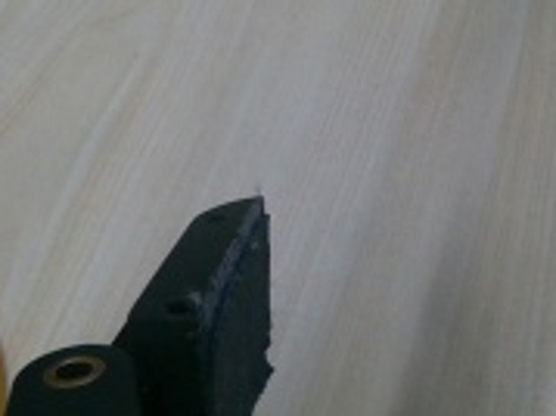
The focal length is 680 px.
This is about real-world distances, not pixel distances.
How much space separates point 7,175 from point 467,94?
0.476 feet

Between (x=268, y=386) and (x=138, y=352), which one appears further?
(x=268, y=386)

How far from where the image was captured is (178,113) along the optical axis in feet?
0.73

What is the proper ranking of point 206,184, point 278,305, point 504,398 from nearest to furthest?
point 504,398, point 278,305, point 206,184

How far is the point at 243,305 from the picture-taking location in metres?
0.09

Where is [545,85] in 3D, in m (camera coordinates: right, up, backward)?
(0.083, 0.038, -0.200)

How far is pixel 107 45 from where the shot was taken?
0.24 meters

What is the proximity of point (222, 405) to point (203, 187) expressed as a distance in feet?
0.43

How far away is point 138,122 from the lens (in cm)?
22.3

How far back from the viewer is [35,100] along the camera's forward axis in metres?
0.23

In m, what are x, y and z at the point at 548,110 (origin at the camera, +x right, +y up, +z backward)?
(0.082, 0.030, -0.196)

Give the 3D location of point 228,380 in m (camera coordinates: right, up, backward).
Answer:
(-0.006, -0.020, -0.082)

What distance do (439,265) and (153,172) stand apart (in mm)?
91

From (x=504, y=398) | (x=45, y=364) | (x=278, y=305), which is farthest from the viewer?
(x=278, y=305)

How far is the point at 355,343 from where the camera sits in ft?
0.57

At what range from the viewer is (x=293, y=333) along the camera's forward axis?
7.02 inches

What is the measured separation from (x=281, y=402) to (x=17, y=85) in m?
0.14

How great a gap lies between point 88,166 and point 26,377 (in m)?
0.15

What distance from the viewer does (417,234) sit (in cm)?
18.5

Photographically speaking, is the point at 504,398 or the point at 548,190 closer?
the point at 504,398

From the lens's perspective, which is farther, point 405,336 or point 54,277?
point 54,277

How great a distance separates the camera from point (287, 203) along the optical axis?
0.20m
